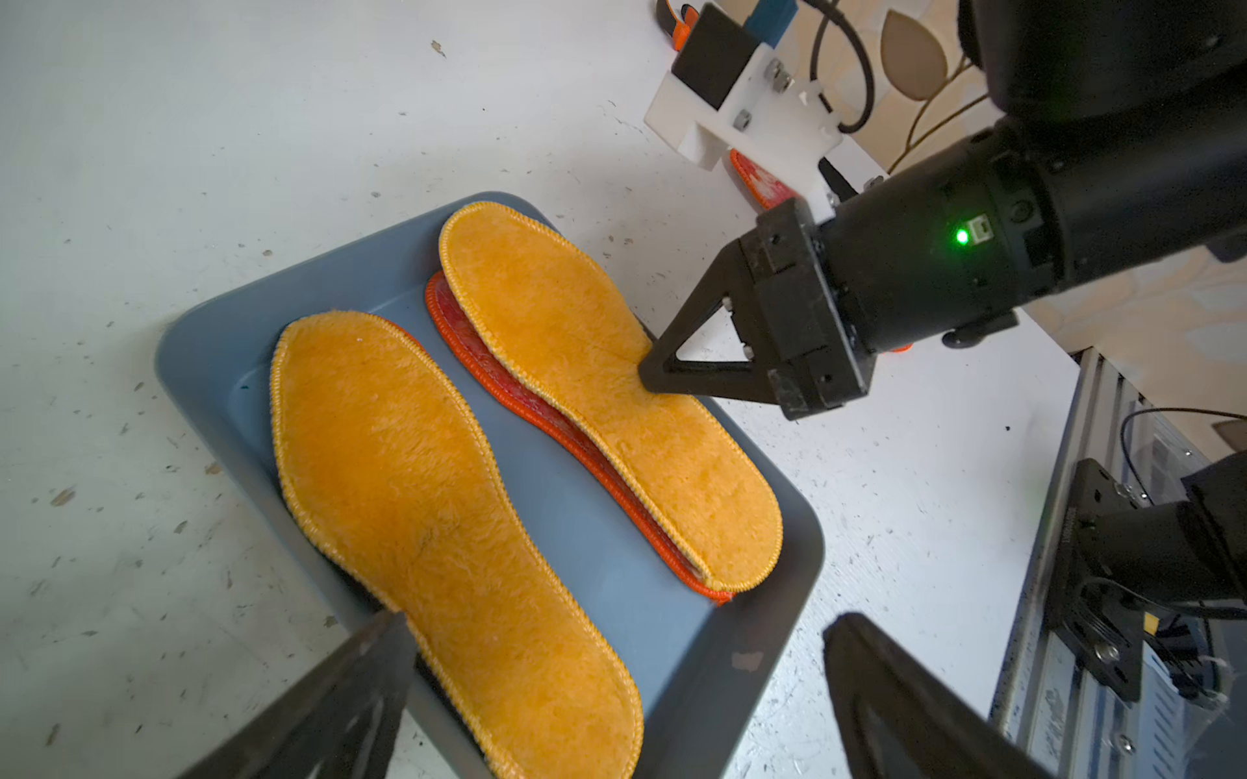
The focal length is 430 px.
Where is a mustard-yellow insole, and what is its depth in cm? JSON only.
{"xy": [543, 304], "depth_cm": 24.0}
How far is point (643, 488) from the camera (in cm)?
21.6
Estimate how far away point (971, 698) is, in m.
0.263
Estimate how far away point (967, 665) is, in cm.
27.2
